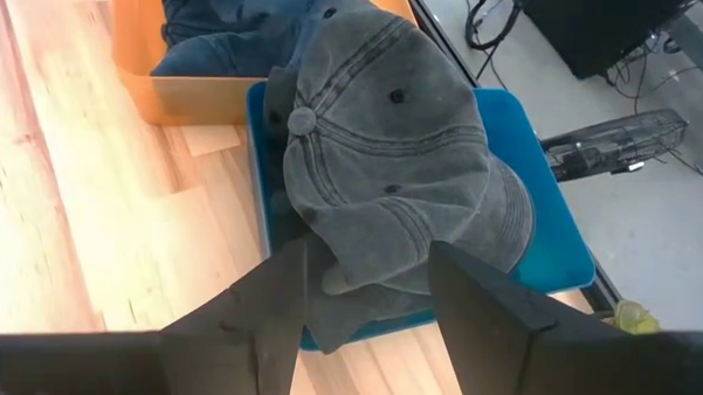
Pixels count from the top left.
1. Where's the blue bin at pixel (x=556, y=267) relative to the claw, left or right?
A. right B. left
A
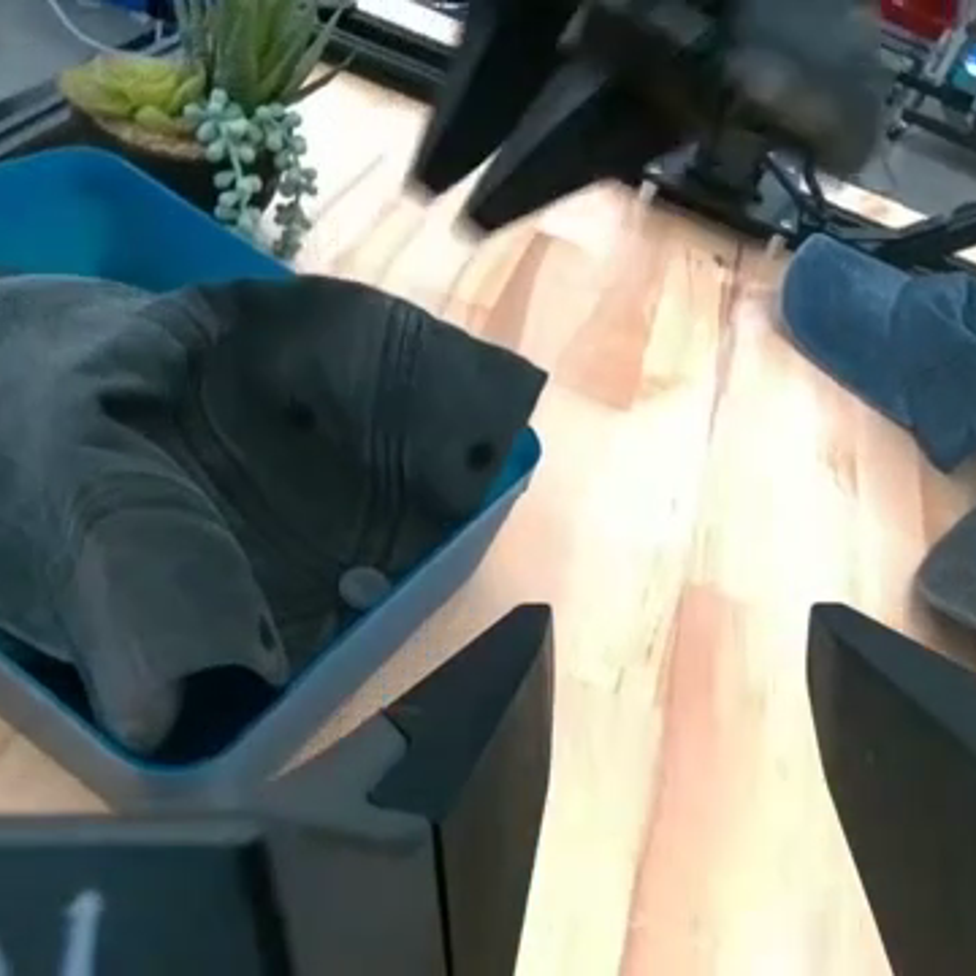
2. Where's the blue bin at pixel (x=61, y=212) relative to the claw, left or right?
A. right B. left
B
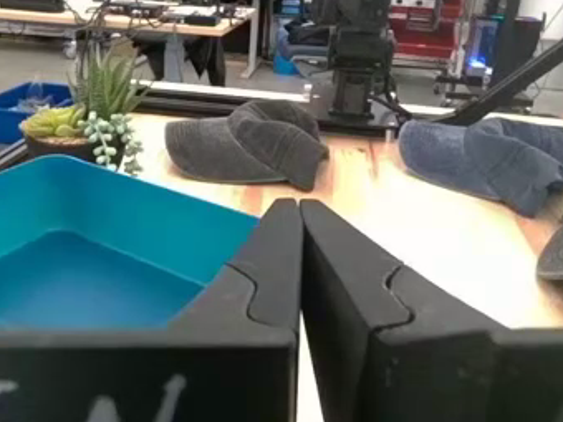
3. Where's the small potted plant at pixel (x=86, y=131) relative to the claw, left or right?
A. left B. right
A
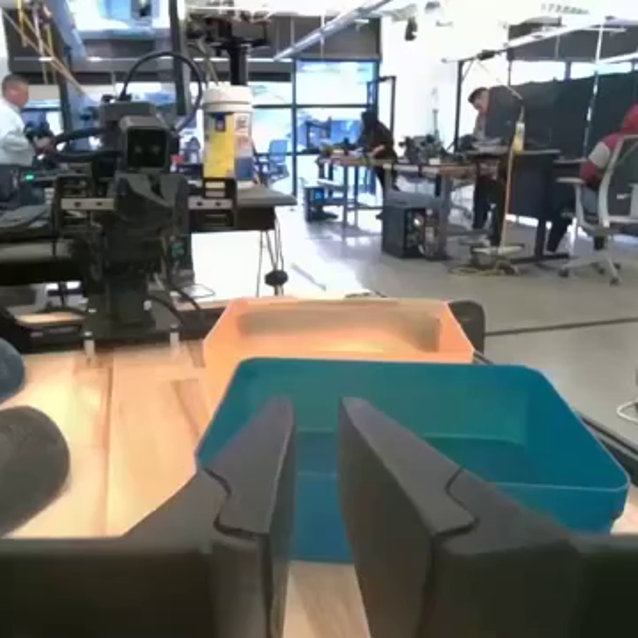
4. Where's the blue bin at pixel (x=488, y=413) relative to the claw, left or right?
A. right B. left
A
